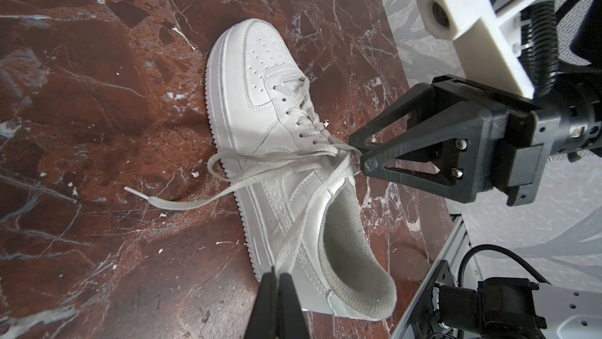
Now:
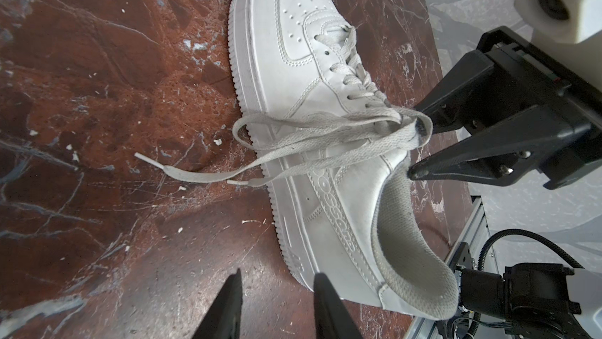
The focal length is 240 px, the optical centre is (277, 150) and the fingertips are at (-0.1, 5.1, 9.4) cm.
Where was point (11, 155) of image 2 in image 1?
[25, 192]
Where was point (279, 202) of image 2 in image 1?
[249, 225]
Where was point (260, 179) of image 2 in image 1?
[233, 205]
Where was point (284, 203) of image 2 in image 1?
[253, 225]
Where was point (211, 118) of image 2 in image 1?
[189, 154]
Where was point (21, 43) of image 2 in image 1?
[37, 106]
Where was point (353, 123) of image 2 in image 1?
[301, 157]
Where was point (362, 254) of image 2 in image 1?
[312, 266]
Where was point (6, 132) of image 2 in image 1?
[23, 175]
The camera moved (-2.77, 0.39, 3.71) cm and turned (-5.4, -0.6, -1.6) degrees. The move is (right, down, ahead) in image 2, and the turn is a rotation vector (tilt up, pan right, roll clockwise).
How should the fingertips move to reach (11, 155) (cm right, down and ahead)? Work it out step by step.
In image 1: (25, 192)
Lens distortion: small
With the camera's turn undone = (25, 192) rotated by (5.4, 0.6, 1.6) degrees = (32, 162)
Disparity in x = 32 - 11 = 21 px
Pixels from centre = 32 - 277 = -245 px
Depth = (focal length * move right - pixels from centre * move ahead) / disparity = (240 * (-2.77) - (-245) * 3.71) / 21 = (-664.8 - (-908.95)) / 21 = 244.15 / 21 = 11.6 cm
Right of the camera = (x - centre x) * depth / focal length = (11 - 277) * 11.6 / 240 = -12.9 cm
Down from the camera = (y - centre y) * depth / focal length = (155 - 150) * 11.6 / 240 = 0.2 cm
Offset = (right, down, depth) - fingertips = (-12.9, 0.2, 11.6) - (-0.1, 5.1, 9.4) = (-12.8, -4.9, 2.2) cm
Between the fingers? no
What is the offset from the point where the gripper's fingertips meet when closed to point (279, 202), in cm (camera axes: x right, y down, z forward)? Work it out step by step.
In image 1: (249, 225)
Lens distortion: small
With the camera's turn undone = (249, 225) rotated by (5.4, 0.6, 1.6) degrees = (250, 200)
Disparity in x = 250 - 279 = -29 px
Pixels from centre = 250 - 277 = -27 px
Depth = (focal length * move right - pixels from centre * move ahead) / disparity = (240 * (-2.77) - (-27) * 3.71) / (-29) = (-664.8 - (-100.17)) / (-29) = -564.63 / (-29) = 19.5 cm
Right of the camera ≈ 0.1 cm
Down from the camera ≈ 4.0 cm
Offset = (right, down, depth) - fingertips = (0.1, 4.0, 19.5) - (-0.1, 5.1, 9.4) = (0.2, -1.1, 10.1) cm
Between the fingers? no
